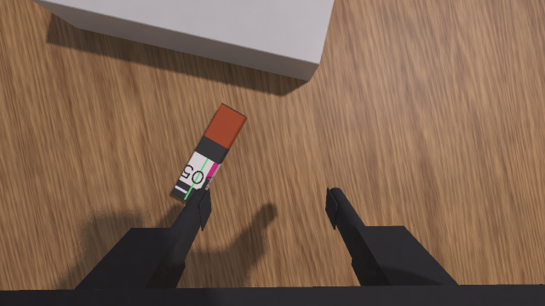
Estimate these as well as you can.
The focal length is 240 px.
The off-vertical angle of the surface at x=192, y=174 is 90 degrees.
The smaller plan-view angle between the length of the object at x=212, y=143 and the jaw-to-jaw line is 60 degrees.
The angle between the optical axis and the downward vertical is 2 degrees.
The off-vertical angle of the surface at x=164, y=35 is 0 degrees.
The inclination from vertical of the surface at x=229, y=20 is 90 degrees.
